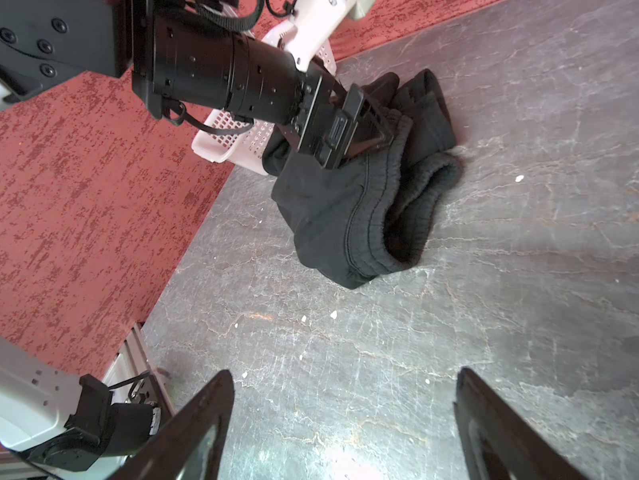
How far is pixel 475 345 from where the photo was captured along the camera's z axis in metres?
0.22

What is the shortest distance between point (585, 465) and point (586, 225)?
158mm

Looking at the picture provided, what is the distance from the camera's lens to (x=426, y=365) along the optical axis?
24.0 cm

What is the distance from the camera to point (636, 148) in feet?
0.66

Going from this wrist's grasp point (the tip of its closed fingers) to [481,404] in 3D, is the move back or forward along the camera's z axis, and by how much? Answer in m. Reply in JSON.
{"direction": "back", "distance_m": 0.020}

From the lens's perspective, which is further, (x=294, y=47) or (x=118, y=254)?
(x=118, y=254)

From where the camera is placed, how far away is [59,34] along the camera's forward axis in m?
0.15

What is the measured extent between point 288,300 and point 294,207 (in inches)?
5.10

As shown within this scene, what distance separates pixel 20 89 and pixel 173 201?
57.9cm

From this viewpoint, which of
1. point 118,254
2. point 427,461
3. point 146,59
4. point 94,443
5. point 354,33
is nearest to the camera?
point 146,59

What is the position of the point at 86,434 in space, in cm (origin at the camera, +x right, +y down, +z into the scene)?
(-27.4, 21.5, 34.6)

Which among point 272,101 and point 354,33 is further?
point 354,33

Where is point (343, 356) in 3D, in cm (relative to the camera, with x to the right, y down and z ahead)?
(2.7, 12.0, 29.9)

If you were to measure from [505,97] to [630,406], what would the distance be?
11.52 inches

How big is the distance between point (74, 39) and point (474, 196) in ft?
1.08

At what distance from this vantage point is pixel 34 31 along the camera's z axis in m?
0.15

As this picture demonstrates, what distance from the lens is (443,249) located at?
273mm

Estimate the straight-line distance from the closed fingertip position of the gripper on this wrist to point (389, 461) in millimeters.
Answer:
194

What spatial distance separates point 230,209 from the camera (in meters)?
0.64

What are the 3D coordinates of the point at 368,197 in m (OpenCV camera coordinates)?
(0.052, -0.043, 0.280)

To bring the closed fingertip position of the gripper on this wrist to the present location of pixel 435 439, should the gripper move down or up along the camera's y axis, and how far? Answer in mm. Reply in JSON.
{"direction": "down", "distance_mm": 102}

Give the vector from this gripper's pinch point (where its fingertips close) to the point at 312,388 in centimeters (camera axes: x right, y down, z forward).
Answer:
(-1.3, 10.8, 21.3)

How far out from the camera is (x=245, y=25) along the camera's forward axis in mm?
193

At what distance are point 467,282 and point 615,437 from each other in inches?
4.96

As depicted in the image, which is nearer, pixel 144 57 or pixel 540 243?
pixel 144 57

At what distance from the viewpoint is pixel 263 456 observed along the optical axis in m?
0.31

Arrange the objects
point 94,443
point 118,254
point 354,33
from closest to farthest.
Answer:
point 94,443 → point 354,33 → point 118,254
